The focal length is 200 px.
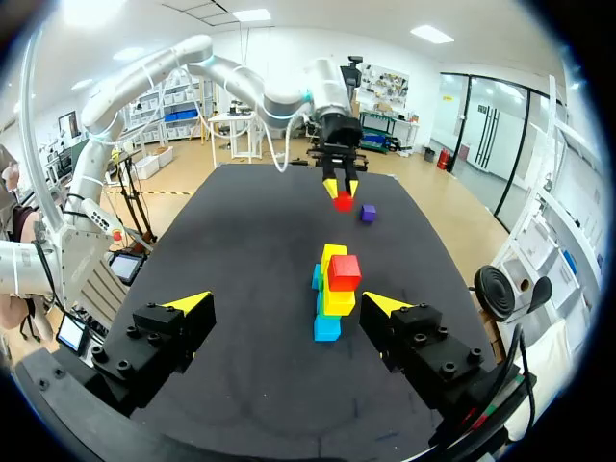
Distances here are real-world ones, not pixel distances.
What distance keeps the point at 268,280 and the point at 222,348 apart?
5.42 inches

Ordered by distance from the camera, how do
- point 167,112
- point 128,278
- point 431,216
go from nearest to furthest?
point 128,278 < point 431,216 < point 167,112

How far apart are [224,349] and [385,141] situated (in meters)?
4.525

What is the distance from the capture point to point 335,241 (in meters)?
0.419

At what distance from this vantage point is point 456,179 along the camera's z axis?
3139mm

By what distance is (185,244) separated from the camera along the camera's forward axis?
14.85 inches

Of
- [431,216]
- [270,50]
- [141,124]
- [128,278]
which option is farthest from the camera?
[270,50]

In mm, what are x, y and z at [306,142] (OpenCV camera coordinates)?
(221, -1560, 3686)

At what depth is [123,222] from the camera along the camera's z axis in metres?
1.526

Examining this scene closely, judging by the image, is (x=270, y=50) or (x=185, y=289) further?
(x=270, y=50)

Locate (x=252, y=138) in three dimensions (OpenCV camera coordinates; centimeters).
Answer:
(-59.8, -122.0, 265.9)

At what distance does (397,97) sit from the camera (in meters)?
3.515

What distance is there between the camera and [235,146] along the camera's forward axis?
2.807 m

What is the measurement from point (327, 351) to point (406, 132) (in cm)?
491.0

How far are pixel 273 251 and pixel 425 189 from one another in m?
2.951

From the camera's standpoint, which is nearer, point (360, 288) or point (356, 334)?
point (356, 334)

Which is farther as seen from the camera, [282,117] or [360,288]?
[282,117]

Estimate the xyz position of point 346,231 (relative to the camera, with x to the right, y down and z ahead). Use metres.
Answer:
(0.116, 0.016, 0.446)

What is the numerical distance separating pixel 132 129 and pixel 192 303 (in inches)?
127.89

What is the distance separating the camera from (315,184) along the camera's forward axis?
0.613 m

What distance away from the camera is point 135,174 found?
2.223 m

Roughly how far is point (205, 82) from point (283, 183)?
4.266m

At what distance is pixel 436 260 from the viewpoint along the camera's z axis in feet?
1.241
